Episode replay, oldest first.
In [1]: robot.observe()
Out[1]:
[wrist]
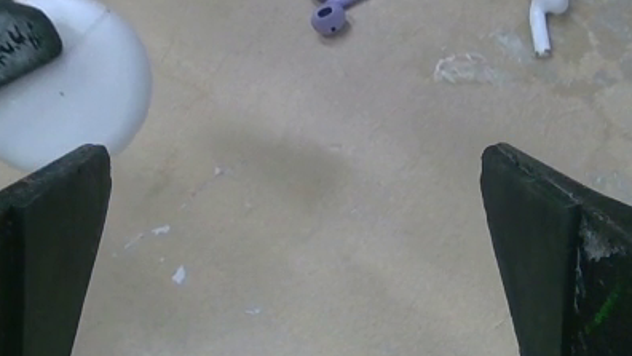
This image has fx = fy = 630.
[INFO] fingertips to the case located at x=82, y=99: 5.8cm.
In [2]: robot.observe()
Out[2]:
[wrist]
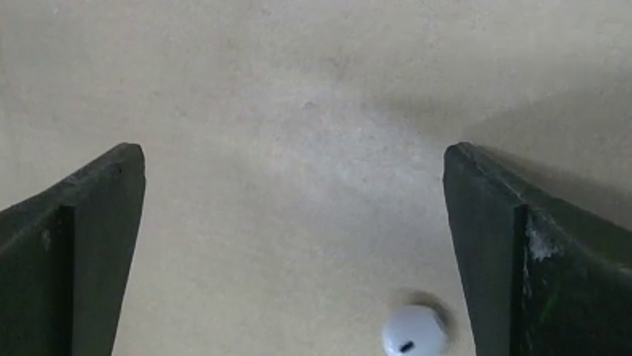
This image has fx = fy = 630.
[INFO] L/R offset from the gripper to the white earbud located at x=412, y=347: Right by 3.2cm.
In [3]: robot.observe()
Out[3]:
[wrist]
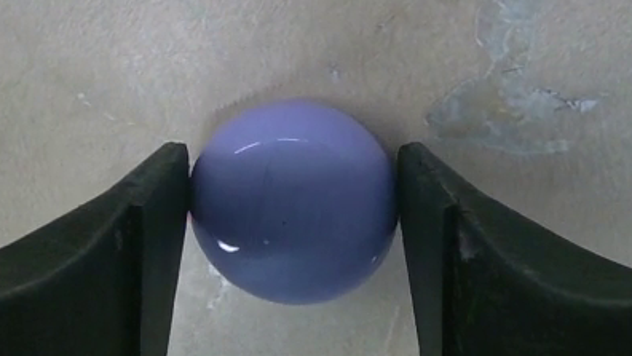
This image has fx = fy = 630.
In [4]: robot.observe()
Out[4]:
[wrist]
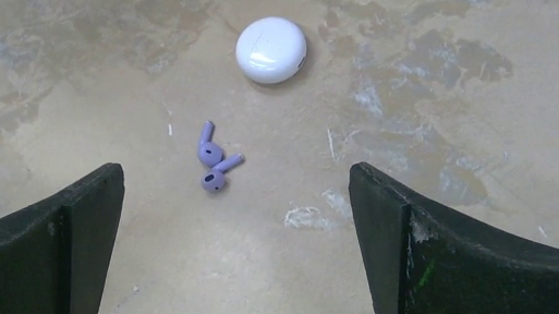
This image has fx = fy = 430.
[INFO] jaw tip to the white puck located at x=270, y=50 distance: 15.7cm.
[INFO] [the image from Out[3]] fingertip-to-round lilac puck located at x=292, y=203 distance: 1.6cm.
